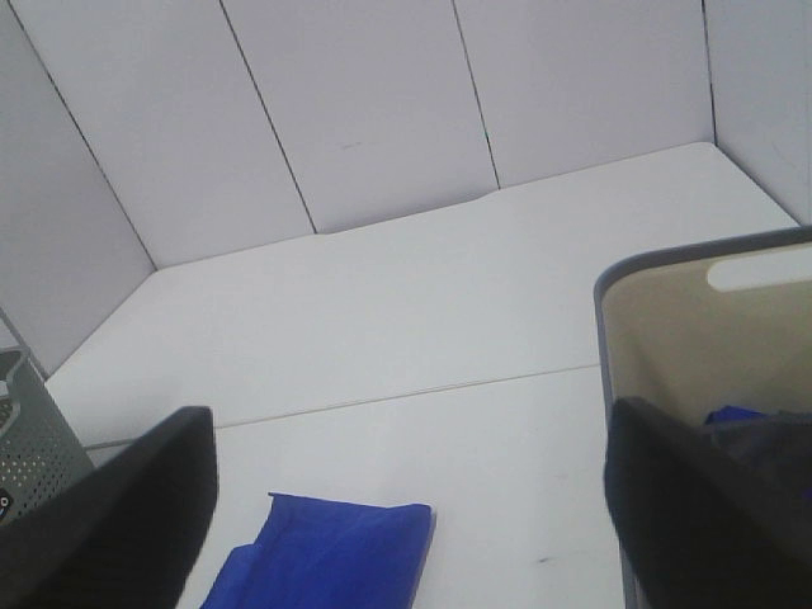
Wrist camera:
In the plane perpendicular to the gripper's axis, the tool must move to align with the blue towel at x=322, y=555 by 6 centimetres to the left and 32 centimetres down.
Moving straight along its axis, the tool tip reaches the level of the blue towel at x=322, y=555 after 31 centimetres.
